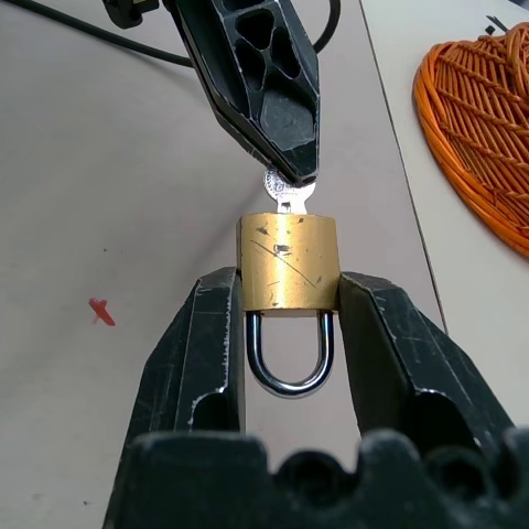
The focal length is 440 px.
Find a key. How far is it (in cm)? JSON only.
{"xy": [288, 194], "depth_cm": 11.7}
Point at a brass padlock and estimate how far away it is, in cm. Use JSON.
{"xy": [288, 265], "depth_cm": 10.7}
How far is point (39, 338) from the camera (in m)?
0.183
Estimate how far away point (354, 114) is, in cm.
35.9
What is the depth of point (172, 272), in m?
0.223
